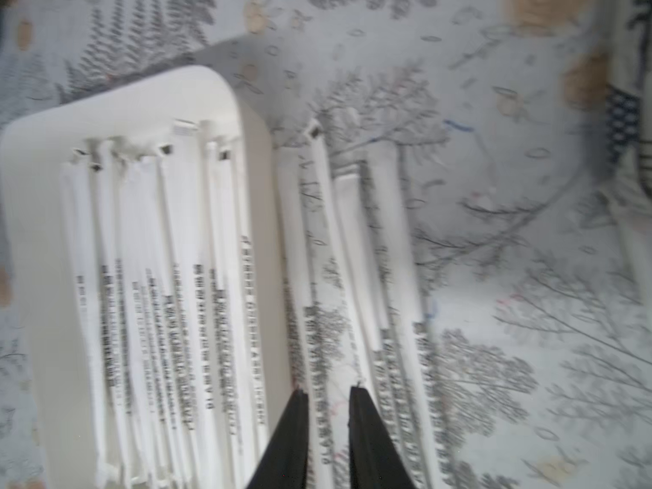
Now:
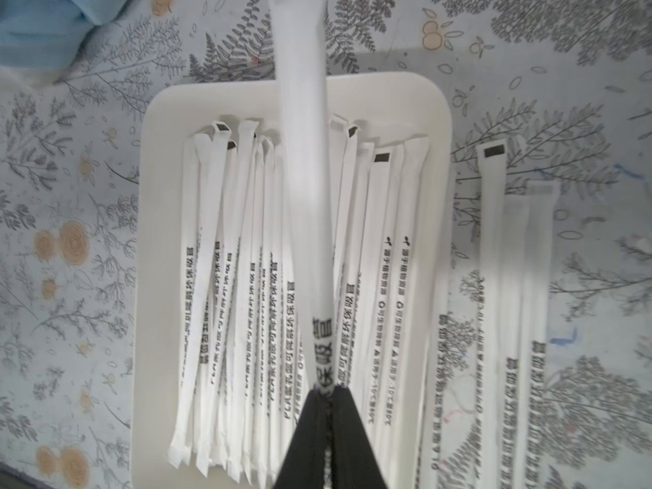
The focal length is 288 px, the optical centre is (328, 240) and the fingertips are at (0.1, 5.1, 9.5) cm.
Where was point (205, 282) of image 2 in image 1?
[95, 307]
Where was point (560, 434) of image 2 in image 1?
[438, 413]
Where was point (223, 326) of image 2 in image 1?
[118, 348]
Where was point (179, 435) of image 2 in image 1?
[102, 457]
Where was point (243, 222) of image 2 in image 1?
[120, 243]
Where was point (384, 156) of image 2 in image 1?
[225, 154]
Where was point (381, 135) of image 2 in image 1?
[226, 132]
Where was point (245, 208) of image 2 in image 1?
[119, 228]
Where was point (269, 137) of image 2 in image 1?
[128, 154]
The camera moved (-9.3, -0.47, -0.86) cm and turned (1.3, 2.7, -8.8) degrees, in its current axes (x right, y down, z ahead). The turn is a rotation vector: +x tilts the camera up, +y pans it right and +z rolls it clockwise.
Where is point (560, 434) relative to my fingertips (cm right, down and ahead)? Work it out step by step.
Match in image 1: (438, 413)
Lens distortion: small
Without the rotation = (438, 413) rotated by (-1.3, -2.7, 8.8) degrees = (396, 433)
Parallax in x = 396 - 560 = -164 px
Pixels from centre = 396 - 328 = 68 px
Depth = (focal length · move right - pixels from centre · move ahead) / parallax = (288 · (-9.3) - 68 · (-0.86)) / (-164) = (-2678.4 - (-58.48)) / (-164) = -2619.92 / (-164) = 16.0 cm
Right of the camera ≈ 13.0 cm
Down from the camera ≈ 10.1 cm
From the fingertips = (right, down, depth) - fingertips = (13.0, 10.1, 16.0) - (0.1, 5.1, 9.5) = (12.9, 5.0, 6.5) cm
Between the fingers? no
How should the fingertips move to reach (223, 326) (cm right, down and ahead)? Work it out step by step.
Match in image 1: (118, 348)
Lens distortion: small
Without the rotation = (118, 348) rotated by (-1.3, -2.7, 8.8) degrees = (79, 324)
Parallax in x = 79 - 223 = -144 px
Pixels from centre = 79 - 328 = -249 px
Depth = (focal length · move right - pixels from centre · move ahead) / parallax = (288 · (-9.3) - (-249) · (-0.86)) / (-144) = (-2678.4 - 214.14) / (-144) = -2892.54 / (-144) = 20.1 cm
Right of the camera ≈ -7.3 cm
Down from the camera ≈ 5.6 cm
From the fingertips = (right, down, depth) - fingertips = (-7.3, 5.6, 20.1) - (0.1, 5.1, 9.5) = (-7.4, 0.5, 10.6) cm
Between the fingers? no
